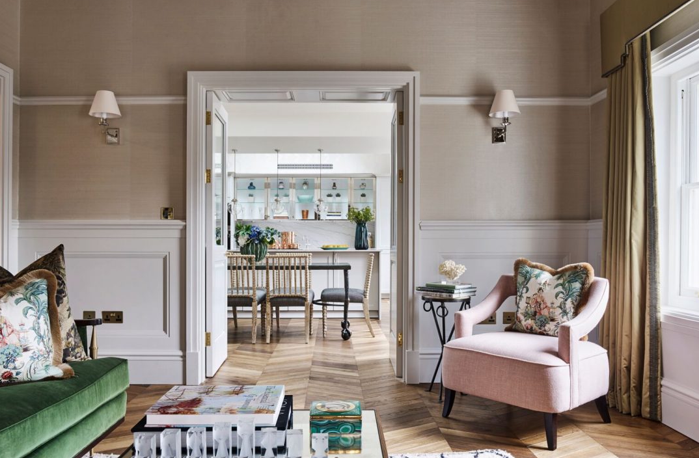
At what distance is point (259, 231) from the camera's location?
657 centimetres

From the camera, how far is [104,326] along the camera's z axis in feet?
13.5

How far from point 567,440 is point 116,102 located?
3.37m

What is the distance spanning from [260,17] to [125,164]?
136 cm

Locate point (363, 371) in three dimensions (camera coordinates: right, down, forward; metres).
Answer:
(0.10, 1.04, 4.61)

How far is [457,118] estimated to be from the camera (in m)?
4.23

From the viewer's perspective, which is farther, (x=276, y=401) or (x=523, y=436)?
(x=523, y=436)

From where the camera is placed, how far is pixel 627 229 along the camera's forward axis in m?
3.53

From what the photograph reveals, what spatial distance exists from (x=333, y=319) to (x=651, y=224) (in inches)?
196

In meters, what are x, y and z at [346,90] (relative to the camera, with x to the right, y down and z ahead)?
(-0.02, -0.96, 4.21)

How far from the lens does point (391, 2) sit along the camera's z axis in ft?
13.8

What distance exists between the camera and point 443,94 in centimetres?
422

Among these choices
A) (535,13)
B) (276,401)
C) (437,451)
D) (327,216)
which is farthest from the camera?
(327,216)

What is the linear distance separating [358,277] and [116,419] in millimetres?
5697

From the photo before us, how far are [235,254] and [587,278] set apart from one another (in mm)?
3458

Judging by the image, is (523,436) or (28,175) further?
(28,175)

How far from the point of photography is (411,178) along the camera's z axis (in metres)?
4.18

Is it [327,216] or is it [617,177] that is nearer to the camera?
[617,177]

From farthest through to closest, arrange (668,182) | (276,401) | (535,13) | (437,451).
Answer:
(535,13), (668,182), (437,451), (276,401)

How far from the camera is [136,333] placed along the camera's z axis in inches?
163

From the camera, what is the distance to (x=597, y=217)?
415 centimetres

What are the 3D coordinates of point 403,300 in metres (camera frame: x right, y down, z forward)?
(0.37, 0.48, 4.26)

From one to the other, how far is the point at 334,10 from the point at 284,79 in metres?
0.60
